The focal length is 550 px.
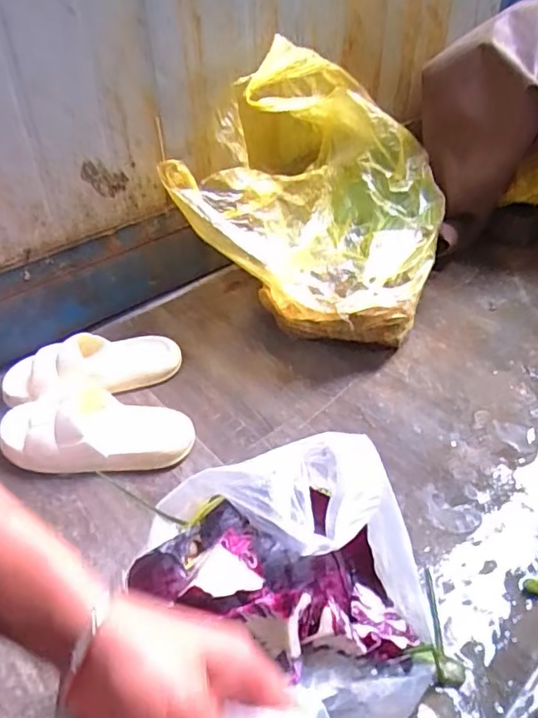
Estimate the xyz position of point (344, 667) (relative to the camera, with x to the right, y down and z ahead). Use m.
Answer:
(0.064, 0.260, 0.467)

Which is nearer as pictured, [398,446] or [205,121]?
[398,446]

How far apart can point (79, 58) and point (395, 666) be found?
0.88m

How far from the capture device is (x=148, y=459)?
676 millimetres

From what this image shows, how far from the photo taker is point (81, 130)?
71.0 cm

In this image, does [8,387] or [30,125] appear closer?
[30,125]

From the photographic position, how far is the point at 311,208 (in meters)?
0.92

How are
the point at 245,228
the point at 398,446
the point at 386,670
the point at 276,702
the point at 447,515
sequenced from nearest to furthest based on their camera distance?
the point at 276,702 < the point at 386,670 < the point at 447,515 < the point at 398,446 < the point at 245,228

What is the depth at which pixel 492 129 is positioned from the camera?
3.123ft

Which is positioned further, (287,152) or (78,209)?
(287,152)

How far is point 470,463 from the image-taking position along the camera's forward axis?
68.7 centimetres

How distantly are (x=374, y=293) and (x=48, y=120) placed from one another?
48.4cm

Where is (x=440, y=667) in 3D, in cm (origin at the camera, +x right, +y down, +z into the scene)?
(15.4, 27.8, 49.7)

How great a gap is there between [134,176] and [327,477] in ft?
1.68

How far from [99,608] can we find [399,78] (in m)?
1.14

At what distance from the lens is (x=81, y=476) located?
2.256ft

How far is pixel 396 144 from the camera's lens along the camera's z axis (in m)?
0.92

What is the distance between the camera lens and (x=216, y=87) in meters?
0.91

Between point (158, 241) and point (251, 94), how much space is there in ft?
0.86

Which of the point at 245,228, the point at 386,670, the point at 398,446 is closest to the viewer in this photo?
the point at 386,670

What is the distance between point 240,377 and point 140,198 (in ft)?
1.01

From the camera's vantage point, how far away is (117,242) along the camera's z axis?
83.9 cm

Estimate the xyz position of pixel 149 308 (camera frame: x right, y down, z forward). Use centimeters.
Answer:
(-20.1, -8.5, 93.2)
